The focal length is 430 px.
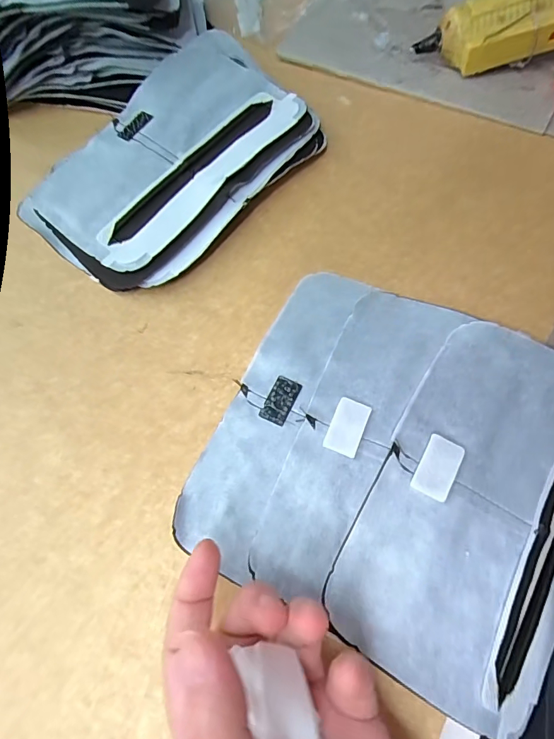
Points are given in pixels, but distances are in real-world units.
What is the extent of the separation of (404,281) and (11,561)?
28.6cm

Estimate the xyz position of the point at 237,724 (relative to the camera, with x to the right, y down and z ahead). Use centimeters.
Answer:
(-1.1, 10.0, 12.2)

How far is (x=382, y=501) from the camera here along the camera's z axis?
23.1 centimetres

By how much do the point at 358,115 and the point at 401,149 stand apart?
5.5 centimetres

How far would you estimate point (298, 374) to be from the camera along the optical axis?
267 millimetres

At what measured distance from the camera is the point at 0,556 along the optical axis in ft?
0.760

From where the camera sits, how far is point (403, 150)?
1.091ft

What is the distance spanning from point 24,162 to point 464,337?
375mm

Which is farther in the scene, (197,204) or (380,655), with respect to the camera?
(197,204)

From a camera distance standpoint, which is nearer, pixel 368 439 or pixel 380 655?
pixel 380 655

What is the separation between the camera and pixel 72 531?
9.27 inches

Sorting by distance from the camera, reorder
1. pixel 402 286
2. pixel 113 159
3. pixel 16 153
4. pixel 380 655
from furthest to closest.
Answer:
pixel 16 153
pixel 113 159
pixel 402 286
pixel 380 655

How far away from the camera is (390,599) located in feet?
0.691

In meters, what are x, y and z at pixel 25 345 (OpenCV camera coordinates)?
(-0.164, -0.016, 0.281)

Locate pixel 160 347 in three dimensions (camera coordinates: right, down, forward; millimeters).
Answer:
(-76, -15, 280)

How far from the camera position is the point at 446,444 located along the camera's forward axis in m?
0.236

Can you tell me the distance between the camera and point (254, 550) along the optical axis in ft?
0.745

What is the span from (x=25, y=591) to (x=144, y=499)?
73mm

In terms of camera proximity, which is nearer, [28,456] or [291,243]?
[28,456]

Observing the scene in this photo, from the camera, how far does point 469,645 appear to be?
0.659 ft

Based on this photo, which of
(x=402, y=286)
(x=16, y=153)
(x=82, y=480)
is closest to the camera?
(x=82, y=480)

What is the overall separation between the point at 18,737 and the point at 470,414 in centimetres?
27.6

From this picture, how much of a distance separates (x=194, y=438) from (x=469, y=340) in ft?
0.580
